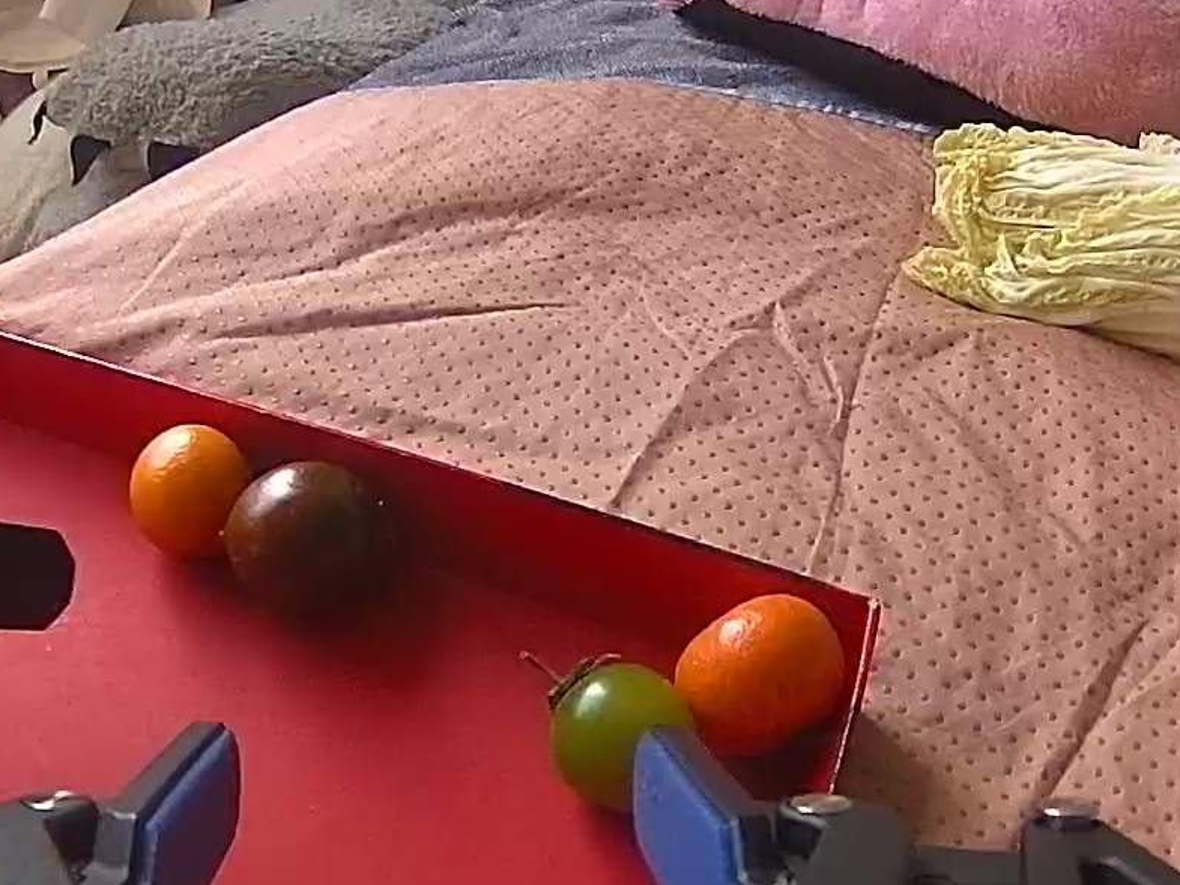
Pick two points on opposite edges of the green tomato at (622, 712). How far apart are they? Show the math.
True span ≈ 3.0 cm
Opposite edges: (567, 782), (655, 671)
Span in the image = √((655 - 567)² + (782 - 671)²) = 142 px
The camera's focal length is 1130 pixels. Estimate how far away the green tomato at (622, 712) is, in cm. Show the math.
Distance from the camera = focal length · true span / span in the image = 1130 · 3.0 / 142 = 23.9 cm
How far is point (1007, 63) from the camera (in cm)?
42.0
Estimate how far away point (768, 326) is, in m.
0.369
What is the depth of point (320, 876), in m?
0.227
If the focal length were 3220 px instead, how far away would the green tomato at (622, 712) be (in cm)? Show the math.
Distance from the camera = focal length · true span / span in the image = 3220 · 3.0 / 142 = 68.0 cm
